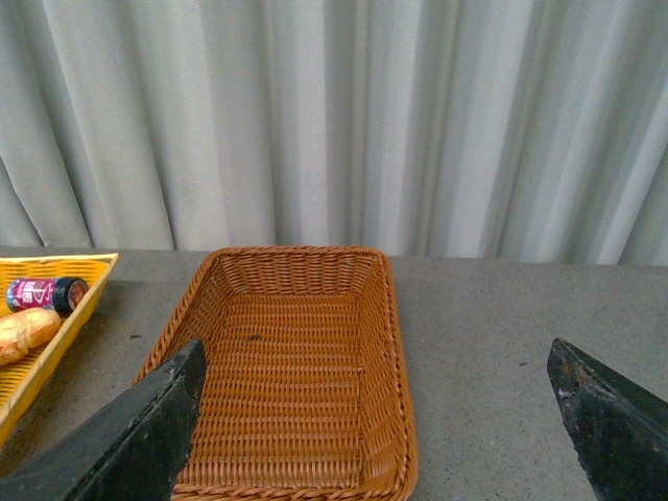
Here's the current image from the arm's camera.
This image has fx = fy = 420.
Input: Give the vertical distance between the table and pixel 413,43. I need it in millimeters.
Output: 321 mm
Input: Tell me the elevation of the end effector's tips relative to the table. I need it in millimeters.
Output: 275 mm
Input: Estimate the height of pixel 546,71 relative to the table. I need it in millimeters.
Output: 286 mm
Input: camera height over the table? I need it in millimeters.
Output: 344 mm
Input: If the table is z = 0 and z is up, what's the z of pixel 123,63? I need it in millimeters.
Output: 297 mm
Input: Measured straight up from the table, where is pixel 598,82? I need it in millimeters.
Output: 278 mm
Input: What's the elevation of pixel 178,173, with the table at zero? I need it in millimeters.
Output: 142 mm
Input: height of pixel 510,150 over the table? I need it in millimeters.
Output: 181 mm
